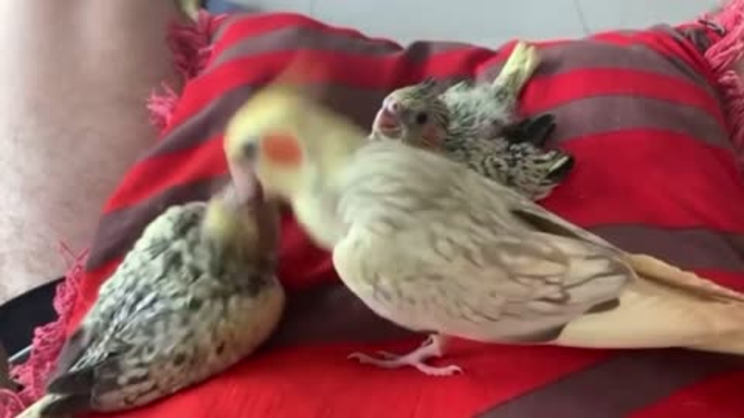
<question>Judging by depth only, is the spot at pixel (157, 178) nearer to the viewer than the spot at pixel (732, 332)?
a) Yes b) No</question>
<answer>b</answer>
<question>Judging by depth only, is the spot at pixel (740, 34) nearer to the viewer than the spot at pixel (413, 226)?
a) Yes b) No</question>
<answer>b</answer>
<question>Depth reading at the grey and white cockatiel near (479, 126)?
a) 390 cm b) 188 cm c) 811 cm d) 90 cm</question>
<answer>d</answer>
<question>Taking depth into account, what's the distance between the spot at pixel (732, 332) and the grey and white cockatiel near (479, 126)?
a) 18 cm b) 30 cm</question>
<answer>a</answer>
